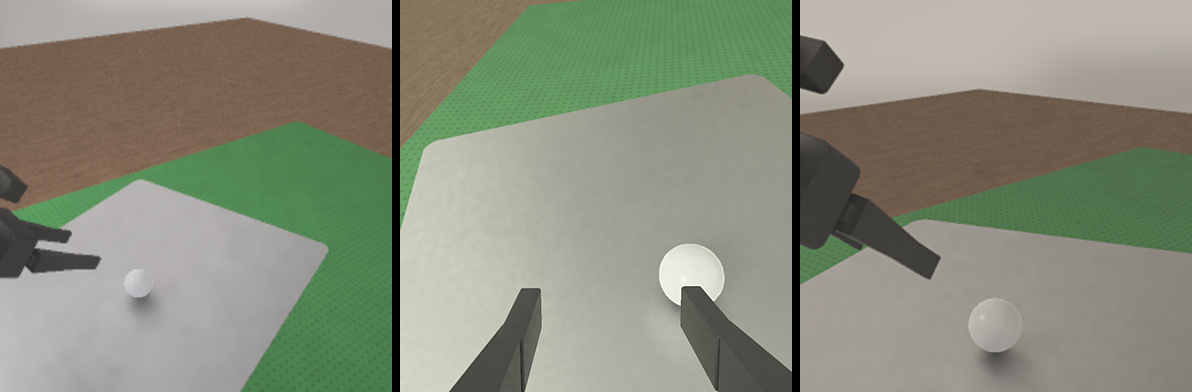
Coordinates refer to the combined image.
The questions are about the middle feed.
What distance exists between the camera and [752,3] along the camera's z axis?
676mm

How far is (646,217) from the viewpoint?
0.312 meters

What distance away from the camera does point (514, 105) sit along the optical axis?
1.626 ft

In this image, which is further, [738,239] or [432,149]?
[432,149]

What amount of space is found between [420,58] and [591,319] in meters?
2.734

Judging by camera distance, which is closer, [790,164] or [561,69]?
[790,164]

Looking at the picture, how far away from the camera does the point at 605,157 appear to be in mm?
383

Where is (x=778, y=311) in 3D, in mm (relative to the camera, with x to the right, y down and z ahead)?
(122, 77, 237)

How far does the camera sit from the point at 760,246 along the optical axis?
275mm

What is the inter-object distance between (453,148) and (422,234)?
0.457 feet

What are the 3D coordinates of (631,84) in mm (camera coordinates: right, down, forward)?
(50, -157, 498)

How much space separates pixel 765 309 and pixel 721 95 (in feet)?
0.968

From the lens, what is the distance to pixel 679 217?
307mm

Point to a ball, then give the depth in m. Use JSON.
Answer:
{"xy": [690, 272], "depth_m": 0.220}

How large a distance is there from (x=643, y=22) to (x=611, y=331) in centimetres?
60.9

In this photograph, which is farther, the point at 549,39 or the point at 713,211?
the point at 549,39

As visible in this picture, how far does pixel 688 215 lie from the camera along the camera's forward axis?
307mm

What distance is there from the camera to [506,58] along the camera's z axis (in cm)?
62.4
